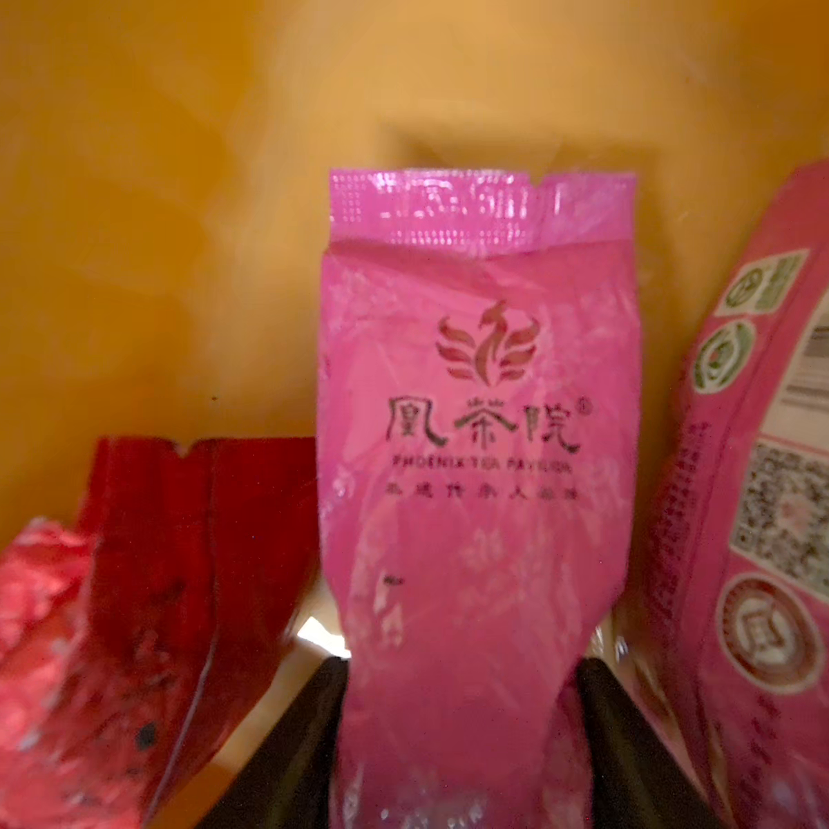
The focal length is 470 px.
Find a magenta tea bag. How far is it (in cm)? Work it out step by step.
Location: (480, 384)
Edge pixels: (320, 498), (631, 501)
Apparent size = √((631 - 320)² + (501 - 498)²) = 311 px
Real size ≈ 4.9 cm
Distance from the camera = focal length · real size / apparent size = 470 · 4.9 / 311 = 7.4 cm
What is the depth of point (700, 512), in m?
0.083
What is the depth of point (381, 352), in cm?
7.2
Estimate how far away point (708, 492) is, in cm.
8.2
